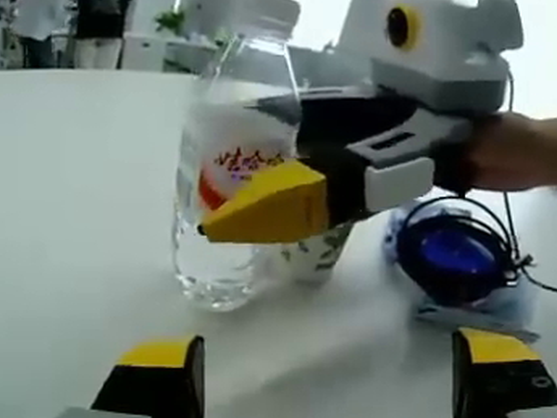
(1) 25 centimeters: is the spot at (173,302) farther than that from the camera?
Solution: nope
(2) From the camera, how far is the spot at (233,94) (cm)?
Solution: approx. 14.3 centimeters
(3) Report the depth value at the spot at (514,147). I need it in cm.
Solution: approx. 17.1 centimeters
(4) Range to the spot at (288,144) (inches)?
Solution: approx. 6.4 inches
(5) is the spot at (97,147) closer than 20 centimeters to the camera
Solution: nope
